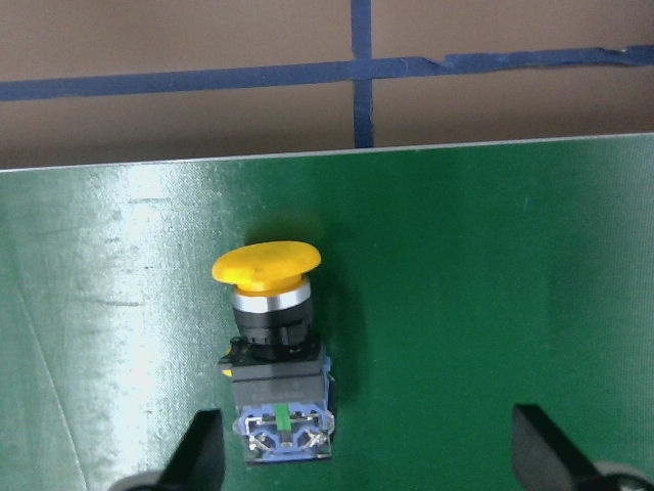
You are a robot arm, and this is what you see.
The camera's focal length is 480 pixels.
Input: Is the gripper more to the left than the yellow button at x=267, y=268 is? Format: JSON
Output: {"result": false}
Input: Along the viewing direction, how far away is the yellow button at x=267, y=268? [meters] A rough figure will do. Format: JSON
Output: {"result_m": 0.17}
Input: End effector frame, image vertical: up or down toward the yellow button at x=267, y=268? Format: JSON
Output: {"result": "up"}
